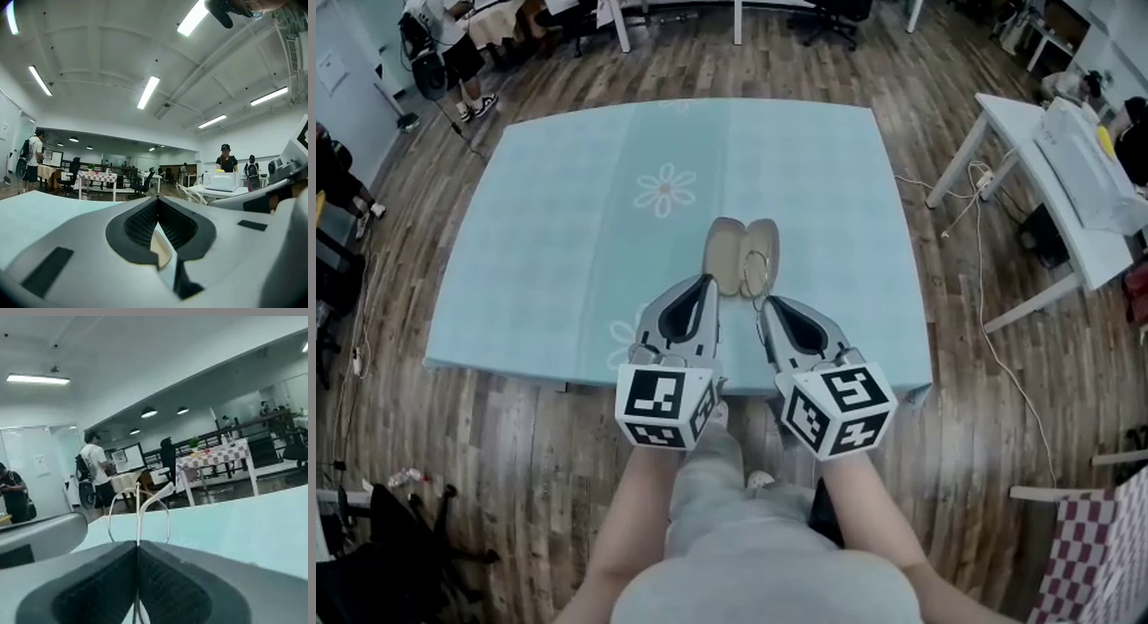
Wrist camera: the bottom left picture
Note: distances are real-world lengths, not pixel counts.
[INFO] Euclidean point (x=113, y=324)–point (x=10, y=482): 3.46 m
[INFO] Euclidean point (x=18, y=482)–point (x=138, y=448): 2.12 m
[INFO] Euclidean point (x=190, y=541)–point (x=126, y=466): 2.90 m
[INFO] farther item, point (x=190, y=541) vs point (x=18, y=482): point (x=18, y=482)
[INFO] point (x=126, y=466) depth value: 3.40 m
